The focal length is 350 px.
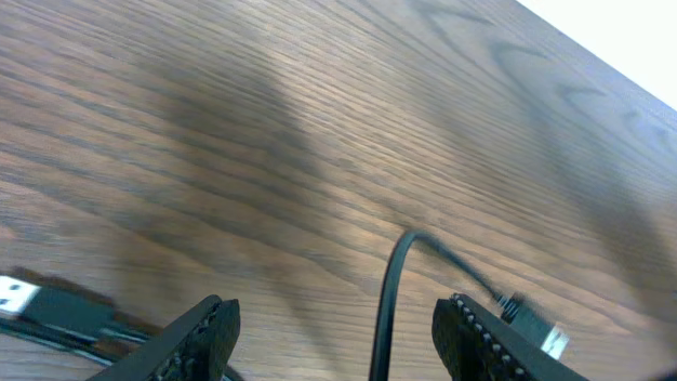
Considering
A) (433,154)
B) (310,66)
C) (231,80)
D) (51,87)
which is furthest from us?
(433,154)

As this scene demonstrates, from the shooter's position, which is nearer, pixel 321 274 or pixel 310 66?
pixel 321 274

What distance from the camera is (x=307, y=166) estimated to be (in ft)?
0.694

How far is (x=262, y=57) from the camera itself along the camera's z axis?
21.9 centimetres

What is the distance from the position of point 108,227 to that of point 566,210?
363 mm

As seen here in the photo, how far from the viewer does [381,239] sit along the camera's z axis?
221 mm

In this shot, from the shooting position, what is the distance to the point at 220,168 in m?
0.186

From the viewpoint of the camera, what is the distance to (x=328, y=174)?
0.711ft

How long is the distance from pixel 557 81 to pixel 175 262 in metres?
0.431

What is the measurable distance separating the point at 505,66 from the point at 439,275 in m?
0.238

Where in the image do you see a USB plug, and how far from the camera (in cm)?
[14,292], 12.7 cm

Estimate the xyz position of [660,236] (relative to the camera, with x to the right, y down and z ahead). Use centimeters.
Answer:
(38.0, 5.4, 40.9)

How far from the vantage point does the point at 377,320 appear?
19.9cm

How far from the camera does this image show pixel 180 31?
0.649 ft

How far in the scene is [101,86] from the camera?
17.0 centimetres

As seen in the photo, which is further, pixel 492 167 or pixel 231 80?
pixel 492 167

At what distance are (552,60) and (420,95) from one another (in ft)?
0.781

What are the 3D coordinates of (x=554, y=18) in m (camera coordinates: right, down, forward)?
(0.267, -0.212, 0.430)
